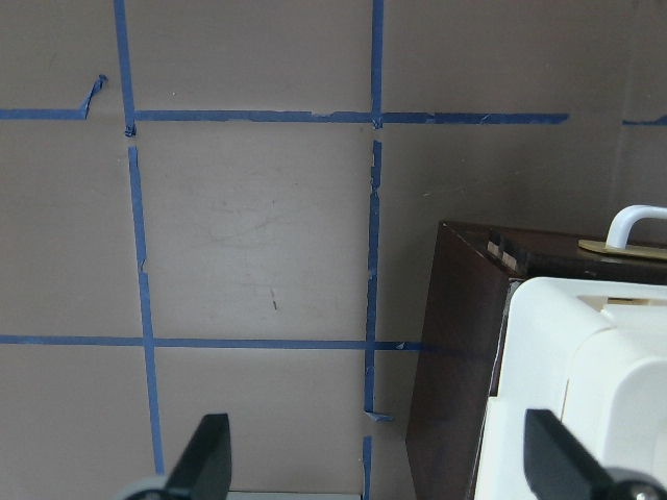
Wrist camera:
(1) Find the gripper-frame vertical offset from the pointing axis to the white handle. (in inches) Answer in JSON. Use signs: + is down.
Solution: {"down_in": -2.5}
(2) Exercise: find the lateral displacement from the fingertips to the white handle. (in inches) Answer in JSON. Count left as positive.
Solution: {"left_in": -7.6}
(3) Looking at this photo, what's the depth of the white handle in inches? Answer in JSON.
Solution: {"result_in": 13.4}
